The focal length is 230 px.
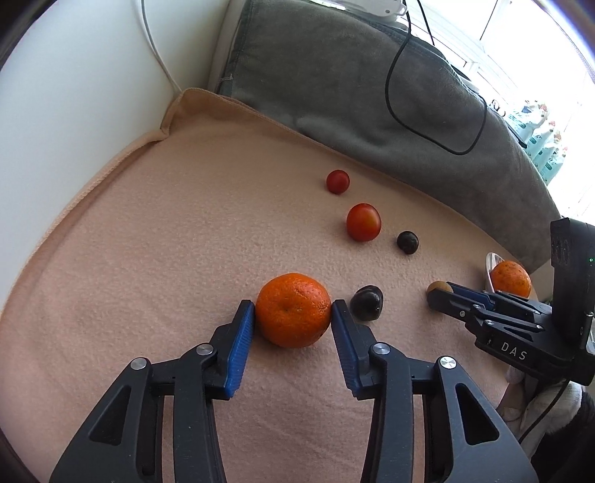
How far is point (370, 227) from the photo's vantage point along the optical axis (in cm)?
18.6

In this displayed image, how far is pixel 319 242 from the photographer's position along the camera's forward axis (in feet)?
0.590

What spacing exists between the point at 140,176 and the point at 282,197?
0.424 feet

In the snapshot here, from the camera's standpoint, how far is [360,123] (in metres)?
0.250

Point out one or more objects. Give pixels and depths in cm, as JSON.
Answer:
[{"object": "dark cherry", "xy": [366, 303], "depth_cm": 14.0}, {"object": "round orange mandarin", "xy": [293, 310], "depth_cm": 10.3}]

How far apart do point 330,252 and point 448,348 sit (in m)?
0.140

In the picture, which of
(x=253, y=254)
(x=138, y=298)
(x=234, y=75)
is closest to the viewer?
(x=138, y=298)

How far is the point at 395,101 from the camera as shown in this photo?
210mm

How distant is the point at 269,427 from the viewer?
86 millimetres

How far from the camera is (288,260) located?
15.9 centimetres

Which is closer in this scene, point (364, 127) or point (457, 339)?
point (457, 339)

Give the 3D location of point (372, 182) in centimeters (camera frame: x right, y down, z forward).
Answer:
(10.3, -8.4, 27.8)

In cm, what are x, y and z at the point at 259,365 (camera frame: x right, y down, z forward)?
(-1.8, 6.2, 10.7)

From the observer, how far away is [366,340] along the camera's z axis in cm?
8.1

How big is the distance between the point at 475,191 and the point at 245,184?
1.083 ft

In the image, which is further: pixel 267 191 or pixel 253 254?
pixel 267 191

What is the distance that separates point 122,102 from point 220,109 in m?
0.121

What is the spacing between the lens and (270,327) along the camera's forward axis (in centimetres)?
10.5
